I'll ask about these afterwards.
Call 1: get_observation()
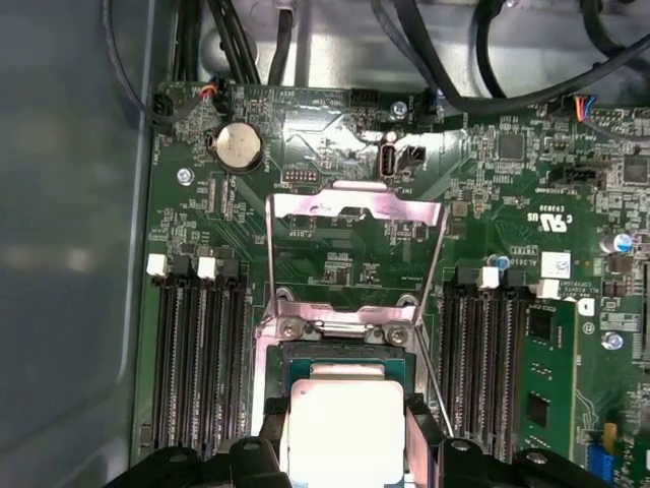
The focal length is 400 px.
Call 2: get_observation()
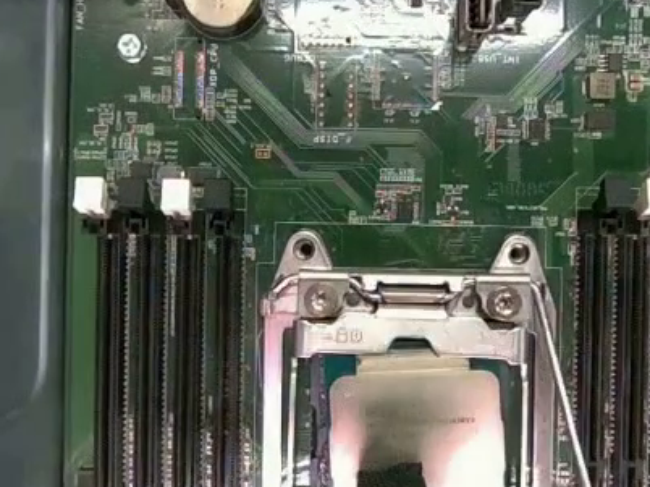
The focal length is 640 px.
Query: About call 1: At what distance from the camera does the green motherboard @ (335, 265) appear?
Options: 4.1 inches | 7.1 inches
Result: 7.1 inches
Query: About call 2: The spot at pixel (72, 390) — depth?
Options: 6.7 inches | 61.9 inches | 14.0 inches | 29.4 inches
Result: 6.7 inches
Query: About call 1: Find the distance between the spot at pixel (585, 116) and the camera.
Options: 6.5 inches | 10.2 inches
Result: 6.5 inches
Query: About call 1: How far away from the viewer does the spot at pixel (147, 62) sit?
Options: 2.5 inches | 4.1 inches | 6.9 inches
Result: 6.9 inches
